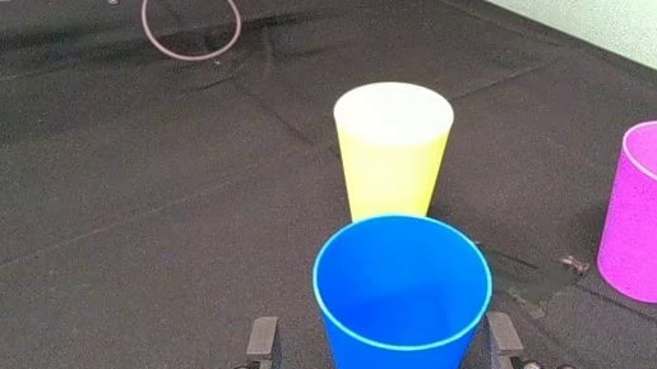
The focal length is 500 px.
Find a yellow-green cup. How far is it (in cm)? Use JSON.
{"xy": [393, 125], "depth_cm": 29.6}
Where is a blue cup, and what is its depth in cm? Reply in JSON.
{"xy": [402, 284], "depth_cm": 22.7}
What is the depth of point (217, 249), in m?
0.30
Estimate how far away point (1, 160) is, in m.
0.38
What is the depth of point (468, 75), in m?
0.48
